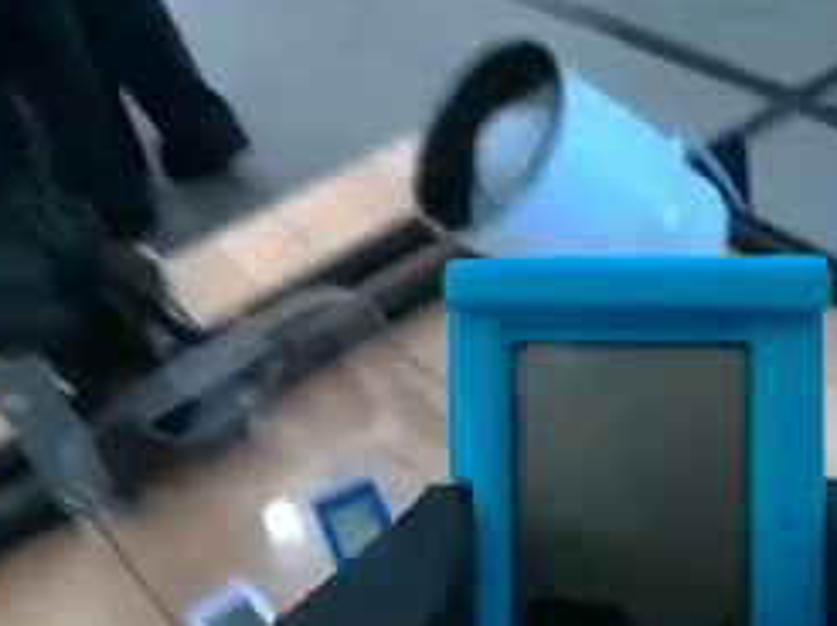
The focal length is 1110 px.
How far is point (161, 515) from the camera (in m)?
0.619
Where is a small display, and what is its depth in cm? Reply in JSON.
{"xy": [627, 409], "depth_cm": 10.0}
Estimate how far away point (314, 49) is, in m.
3.015
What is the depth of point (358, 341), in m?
0.706
